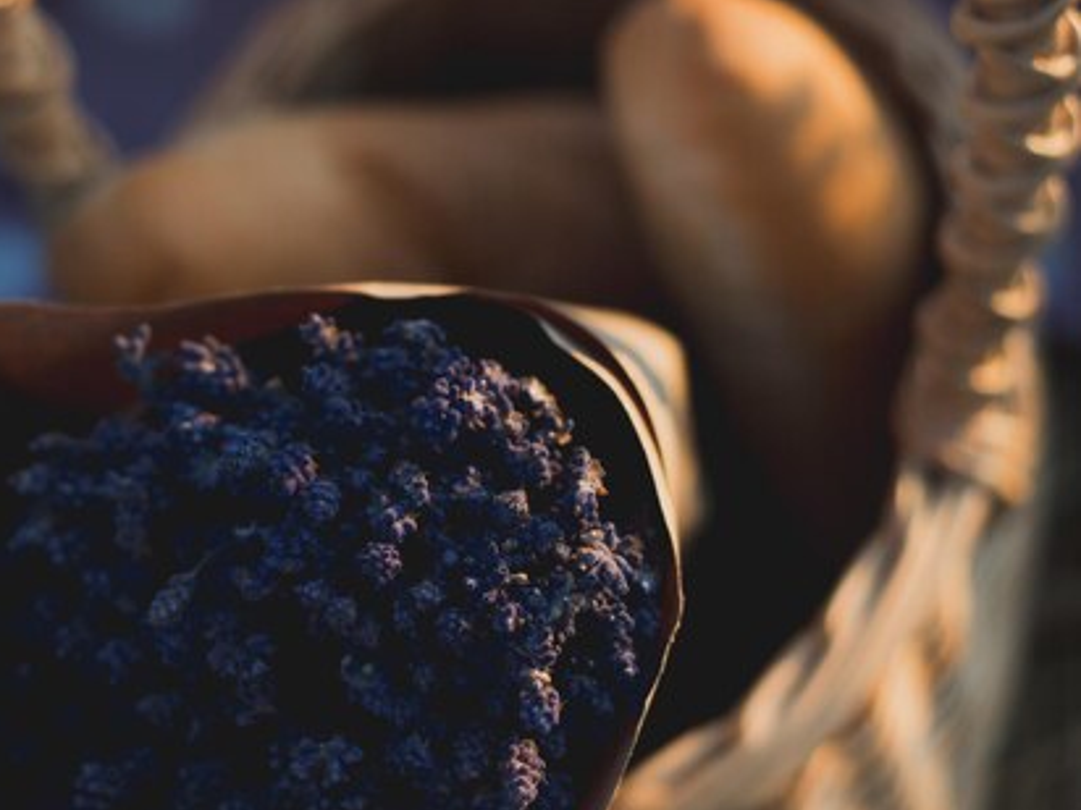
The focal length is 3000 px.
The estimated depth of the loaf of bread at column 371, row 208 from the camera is 1.033 m.
